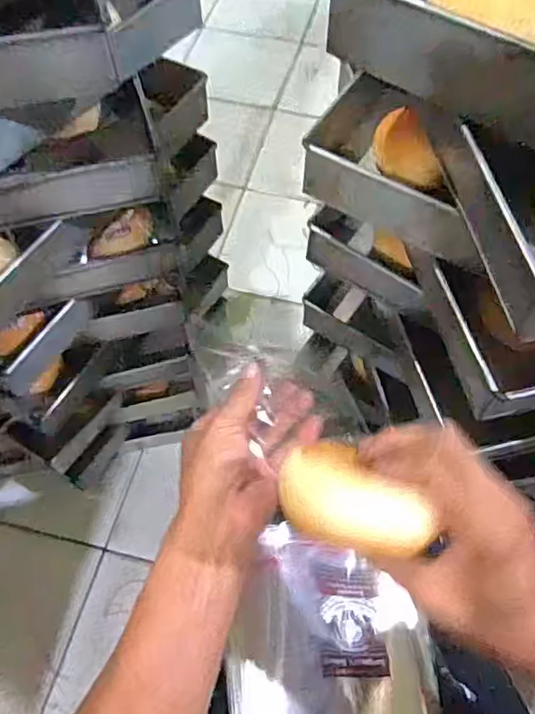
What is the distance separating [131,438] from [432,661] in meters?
0.750

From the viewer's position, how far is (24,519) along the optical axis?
1057 millimetres

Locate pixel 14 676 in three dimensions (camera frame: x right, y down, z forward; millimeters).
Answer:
(-415, 525, 944)

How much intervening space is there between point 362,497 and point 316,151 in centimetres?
31.1

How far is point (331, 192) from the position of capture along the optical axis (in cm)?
51.7

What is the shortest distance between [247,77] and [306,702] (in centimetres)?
169.2

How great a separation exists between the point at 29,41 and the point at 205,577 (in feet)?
1.527

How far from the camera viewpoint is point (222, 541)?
15.41 inches

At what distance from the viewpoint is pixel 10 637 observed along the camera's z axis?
0.971m

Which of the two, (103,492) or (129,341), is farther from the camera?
(103,492)

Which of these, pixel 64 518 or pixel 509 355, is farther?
pixel 64 518

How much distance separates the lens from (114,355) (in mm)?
890

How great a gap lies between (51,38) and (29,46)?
2.2 cm

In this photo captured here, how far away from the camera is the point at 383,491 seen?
30.7 cm

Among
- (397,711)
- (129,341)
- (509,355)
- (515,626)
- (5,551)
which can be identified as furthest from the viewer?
(5,551)

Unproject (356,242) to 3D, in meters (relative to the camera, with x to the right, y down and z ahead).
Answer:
(0.103, -0.131, 0.679)

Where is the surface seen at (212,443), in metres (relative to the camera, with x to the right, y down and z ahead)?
(-0.039, 0.062, 0.417)

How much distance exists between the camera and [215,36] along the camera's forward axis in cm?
176.5

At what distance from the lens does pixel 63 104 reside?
1.945ft

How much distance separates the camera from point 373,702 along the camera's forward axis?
46.5 centimetres

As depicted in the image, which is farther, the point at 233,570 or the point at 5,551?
the point at 5,551

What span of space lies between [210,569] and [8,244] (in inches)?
16.35

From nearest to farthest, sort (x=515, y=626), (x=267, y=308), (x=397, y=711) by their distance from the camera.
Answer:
(x=515, y=626)
(x=397, y=711)
(x=267, y=308)
